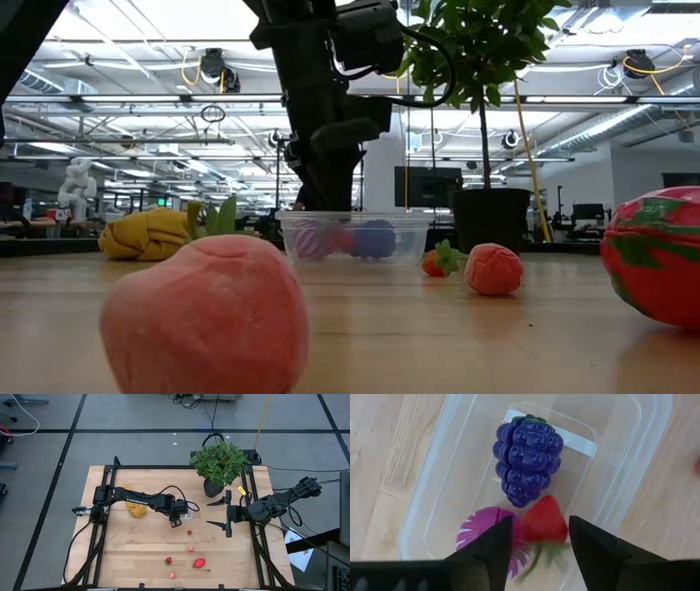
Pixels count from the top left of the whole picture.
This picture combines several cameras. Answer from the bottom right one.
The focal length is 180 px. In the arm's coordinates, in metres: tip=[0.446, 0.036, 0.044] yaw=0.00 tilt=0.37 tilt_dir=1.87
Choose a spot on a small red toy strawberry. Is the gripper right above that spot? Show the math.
Small red toy strawberry: pixel (542, 522)
Going straight down, the gripper lands at: (542, 523)
Offset right in the picture ≈ 0.000 m
Offset up in the picture ≈ 0.001 m
Picture right, in the arm's axes = (cos(yaw), sin(yaw)) = (cos(0.00), sin(0.00)) = (1.000, 0.000)
Picture up, in the arm's axes = (-sin(yaw), cos(yaw)) = (0.000, 1.000)
Move = offset right × picture right + offset up × picture up = 0.000 × (1.000, 0.000) + 0.001 × (0.000, 1.000) = (0.000, 0.001) m
New position = tip + move = (0.446, 0.036) + (0.000, 0.001) = (0.446, 0.037) m
Length of the move = √(0.000² + 0.001²) = 0.001 m
Lined up (within 0.02 m)? 0.001 < 0.02, so yes
